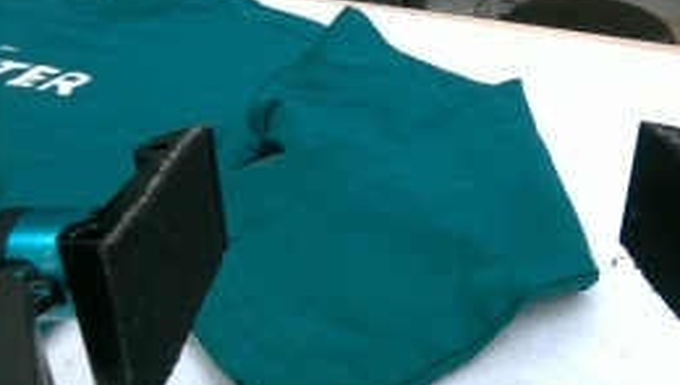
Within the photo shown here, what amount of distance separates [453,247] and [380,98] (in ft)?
0.41

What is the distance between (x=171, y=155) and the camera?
96mm

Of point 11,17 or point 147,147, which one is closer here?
point 147,147

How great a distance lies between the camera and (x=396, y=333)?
0.17 metres

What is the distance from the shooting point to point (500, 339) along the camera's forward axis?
169 millimetres

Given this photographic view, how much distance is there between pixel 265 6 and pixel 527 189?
0.881 feet

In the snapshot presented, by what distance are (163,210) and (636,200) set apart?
8.7cm

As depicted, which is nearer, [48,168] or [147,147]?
[147,147]

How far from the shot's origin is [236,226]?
21.1 cm

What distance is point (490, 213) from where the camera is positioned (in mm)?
215

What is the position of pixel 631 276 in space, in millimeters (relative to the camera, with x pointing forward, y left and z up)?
(190, -101, -29)

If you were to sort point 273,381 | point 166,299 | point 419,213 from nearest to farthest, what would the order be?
point 166,299, point 273,381, point 419,213

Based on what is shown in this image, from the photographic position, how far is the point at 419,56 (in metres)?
0.35

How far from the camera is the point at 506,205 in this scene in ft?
0.71

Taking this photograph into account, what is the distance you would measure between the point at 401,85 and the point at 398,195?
0.10 meters

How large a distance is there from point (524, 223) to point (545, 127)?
0.299ft

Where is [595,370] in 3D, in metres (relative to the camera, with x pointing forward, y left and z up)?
(0.159, -0.074, -0.051)

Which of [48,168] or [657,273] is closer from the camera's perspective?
[657,273]

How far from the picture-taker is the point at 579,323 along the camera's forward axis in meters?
0.17

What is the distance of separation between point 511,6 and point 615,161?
5.461 feet

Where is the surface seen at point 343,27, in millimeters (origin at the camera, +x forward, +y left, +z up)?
(353, -3, 102)

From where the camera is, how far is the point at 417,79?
0.32 m

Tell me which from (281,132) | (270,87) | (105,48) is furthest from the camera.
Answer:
(105,48)
